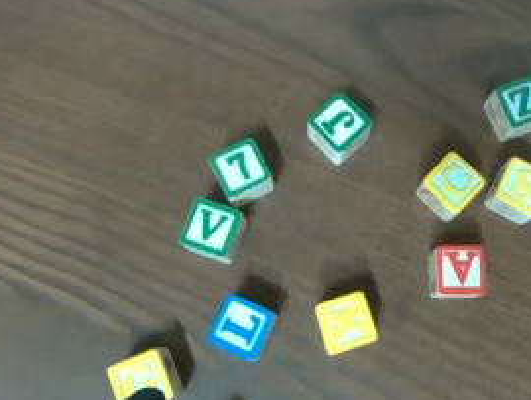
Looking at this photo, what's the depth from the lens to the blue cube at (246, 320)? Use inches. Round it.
Depth: 15 inches.

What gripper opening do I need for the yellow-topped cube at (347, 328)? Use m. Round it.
I'd say 0.03 metres.

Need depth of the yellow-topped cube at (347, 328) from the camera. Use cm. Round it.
The yellow-topped cube at (347, 328) sits about 37 centimetres away.

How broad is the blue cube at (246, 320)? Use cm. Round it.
Something like 3 centimetres.

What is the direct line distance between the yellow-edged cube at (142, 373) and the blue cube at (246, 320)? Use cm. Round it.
Somewhere around 7 centimetres.

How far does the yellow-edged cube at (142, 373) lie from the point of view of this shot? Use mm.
Depth: 362 millimetres.

